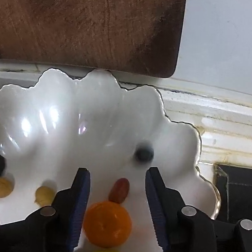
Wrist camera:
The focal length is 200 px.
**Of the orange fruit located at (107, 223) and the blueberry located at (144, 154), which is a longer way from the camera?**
That's the blueberry.

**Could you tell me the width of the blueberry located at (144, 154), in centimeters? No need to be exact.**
The blueberry located at (144, 154): about 2 centimeters.

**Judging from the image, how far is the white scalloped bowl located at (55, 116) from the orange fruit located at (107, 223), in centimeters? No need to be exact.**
Around 14 centimeters, point to point.

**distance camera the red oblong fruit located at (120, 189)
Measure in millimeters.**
Around 193 millimeters.

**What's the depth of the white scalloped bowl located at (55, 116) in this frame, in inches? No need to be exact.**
The white scalloped bowl located at (55, 116) sits about 9 inches away.

